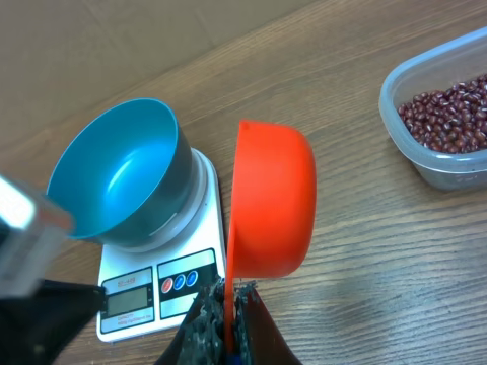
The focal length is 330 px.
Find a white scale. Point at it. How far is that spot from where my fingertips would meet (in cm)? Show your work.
Where the fingertips would meet: at (236, 302), depth ≈ 9.5 cm
White scale: at (152, 278), depth ≈ 34.1 cm
Ahead = object depth − fingertip depth = 34.1 − 9.5 = 24.6 cm
Right of the fingertips ≈ -8.7 cm
Down from the fingertips ≈ 6.6 cm
Straight-line distance = √(ahead² + right² + down²) = √(24.6² + (-8.7)² + 6.6²) = 26.9 cm
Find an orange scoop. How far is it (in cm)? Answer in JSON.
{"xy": [274, 177], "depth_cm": 9.9}
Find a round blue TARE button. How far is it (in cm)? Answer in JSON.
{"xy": [180, 280], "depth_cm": 32.7}
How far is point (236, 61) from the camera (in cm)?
51.1
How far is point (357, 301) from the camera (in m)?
0.269
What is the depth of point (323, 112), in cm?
38.7
